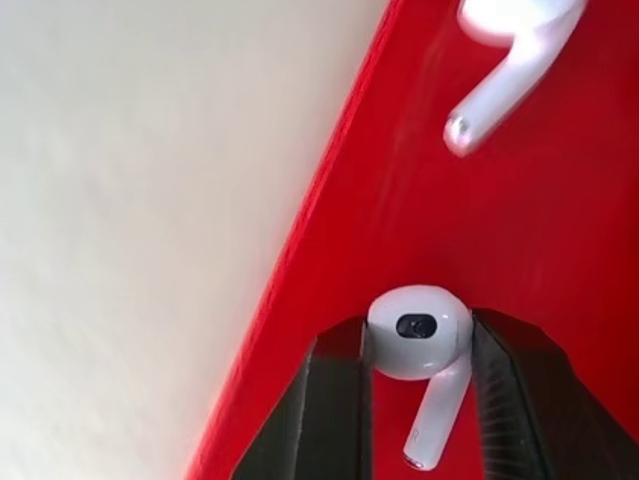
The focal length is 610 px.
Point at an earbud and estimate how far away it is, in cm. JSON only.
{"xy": [424, 354], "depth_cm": 9.7}
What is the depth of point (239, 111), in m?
0.104
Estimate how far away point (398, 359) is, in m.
0.098
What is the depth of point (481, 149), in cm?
11.1
